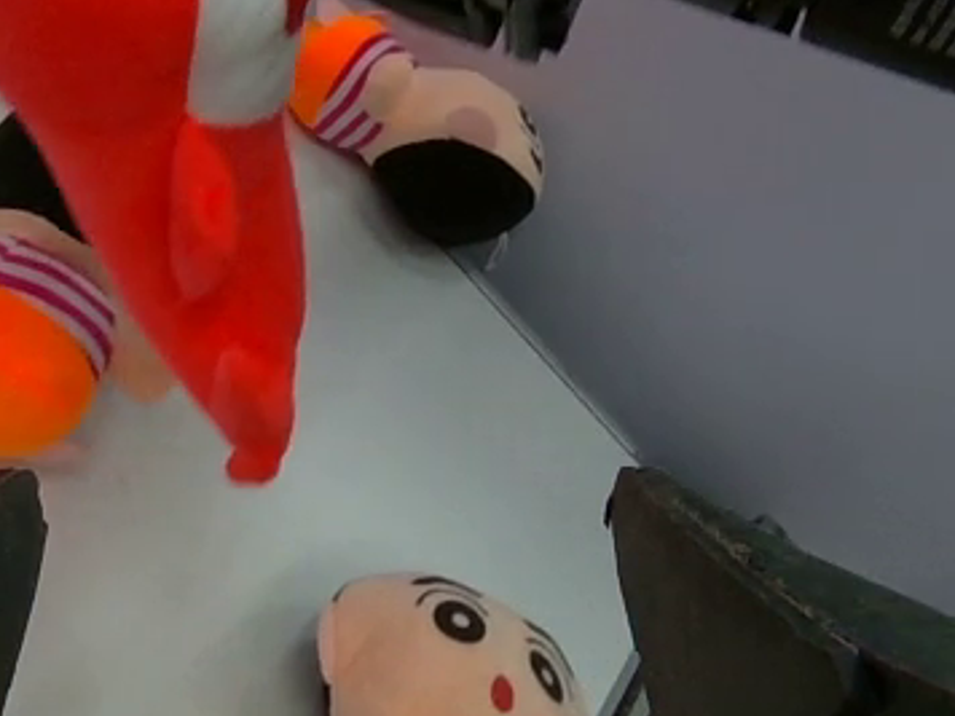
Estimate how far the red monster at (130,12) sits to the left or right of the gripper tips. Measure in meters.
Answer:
Left by 0.043 m.
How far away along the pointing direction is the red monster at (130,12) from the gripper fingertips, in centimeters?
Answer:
Approximately 11.3 cm.
